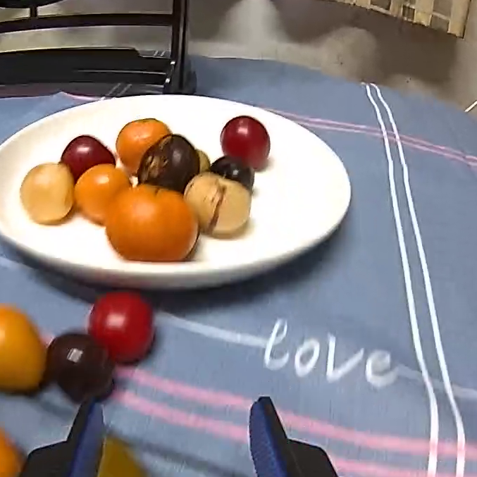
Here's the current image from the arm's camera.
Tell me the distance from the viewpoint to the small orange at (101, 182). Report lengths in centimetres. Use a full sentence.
Looking through the camera, the small orange at (101, 182) is about 25.2 cm away.
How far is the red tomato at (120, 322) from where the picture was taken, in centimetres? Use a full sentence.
From the lens, the red tomato at (120, 322) is about 19.3 cm away.
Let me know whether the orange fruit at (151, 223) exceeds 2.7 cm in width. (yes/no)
yes
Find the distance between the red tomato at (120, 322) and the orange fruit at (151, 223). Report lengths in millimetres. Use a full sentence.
Measured point to point, the red tomato at (120, 322) and the orange fruit at (151, 223) are 46 mm apart.
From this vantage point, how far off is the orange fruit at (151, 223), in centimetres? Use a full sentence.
The orange fruit at (151, 223) sits 19.3 cm from the camera.
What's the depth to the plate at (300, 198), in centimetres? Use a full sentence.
The plate at (300, 198) sits 28.8 cm from the camera.
